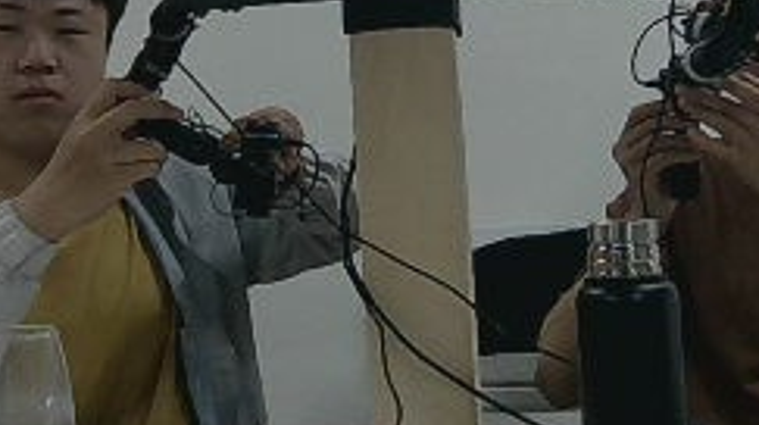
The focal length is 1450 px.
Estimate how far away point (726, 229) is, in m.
1.665
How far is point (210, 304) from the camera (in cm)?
166.8
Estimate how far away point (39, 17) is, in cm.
152.9
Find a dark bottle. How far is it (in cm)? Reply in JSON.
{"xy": [629, 304], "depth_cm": 96.3}
